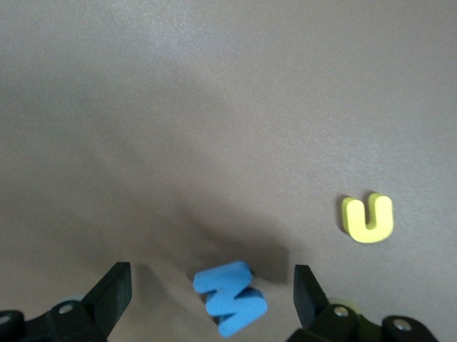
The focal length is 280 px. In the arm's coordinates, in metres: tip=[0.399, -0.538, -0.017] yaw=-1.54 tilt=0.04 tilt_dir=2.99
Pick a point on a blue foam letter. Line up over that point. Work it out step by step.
Blue foam letter: at (237, 306)
Going straight down, the gripper lands at: (213, 278)
Offset right in the picture ≈ 0.014 m
Offset up in the picture ≈ -0.007 m
Picture right, in the arm's axes = (cos(yaw), sin(yaw)) = (cos(-1.54), sin(-1.54)) = (0.031, -1.000)
Picture up, in the arm's axes = (-sin(yaw), cos(yaw)) = (1.000, 0.031)
Move = offset right × picture right + offset up × picture up = 0.014 × (0.031, -1.000) + (-0.007) × (1.000, 0.031) = (-0.007, -0.014) m
Goal = tip + move = (0.399, -0.538) + (-0.007, -0.014) = (0.392, -0.552) m
Distance to move = √((-0.007)² + (-0.014)²) = 0.016 m
Lined up already (within 0.02 m)? 0.016 < 0.02, so yes
